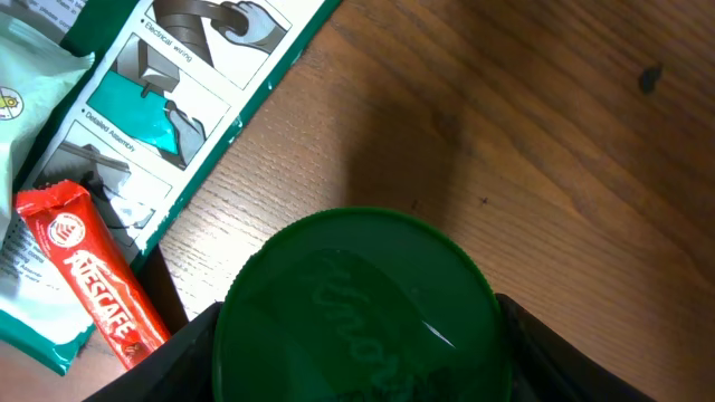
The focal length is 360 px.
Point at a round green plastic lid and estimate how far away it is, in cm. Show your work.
Position in the image: (361, 318)
Endpoints: (223, 305), (496, 303)
Span in pixels = sqrt((496 - 223)^2 + (305 - 303)^2) = 273 px
Physical span: about 5.8 cm
Distance = focal length * physical span / span in pixels = 360 * 5.8 / 273 = 7.6 cm
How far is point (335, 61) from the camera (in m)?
0.179
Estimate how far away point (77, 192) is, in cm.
15.7
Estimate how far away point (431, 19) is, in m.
0.179
